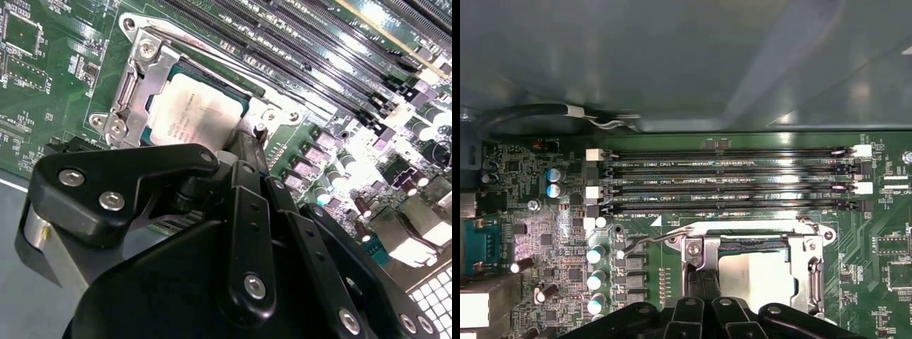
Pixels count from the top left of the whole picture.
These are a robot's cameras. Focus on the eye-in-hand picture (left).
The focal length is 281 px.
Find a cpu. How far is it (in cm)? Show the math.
Position in the image: (194, 116)
Endpoints: (153, 101), (228, 135)
Size in pixels = sqrt((228 - 153)**2 + (135 - 101)**2) = 82 px
True size ~ 4.4 cm
Distance from the camera = focal length * true size / size in pixels = 281 * 4.4 / 82 = 15.1 cm
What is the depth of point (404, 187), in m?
0.17
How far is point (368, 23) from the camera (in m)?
0.13
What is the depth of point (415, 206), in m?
0.17
